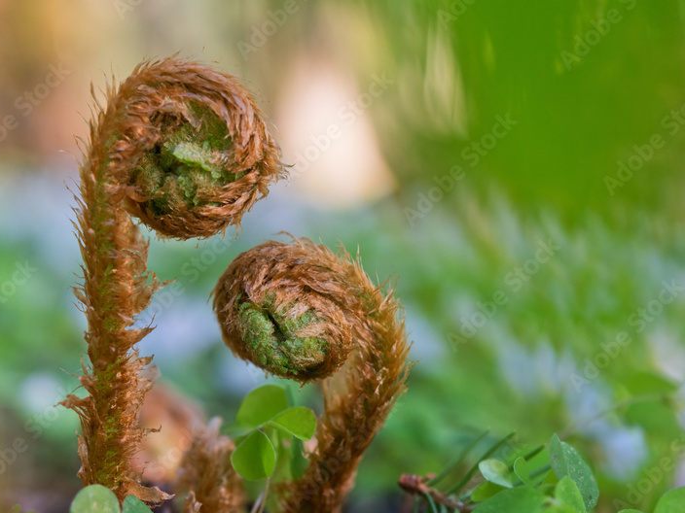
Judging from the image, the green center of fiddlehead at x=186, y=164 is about 2.4 cm long.
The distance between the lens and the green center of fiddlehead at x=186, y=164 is 16.4 cm.
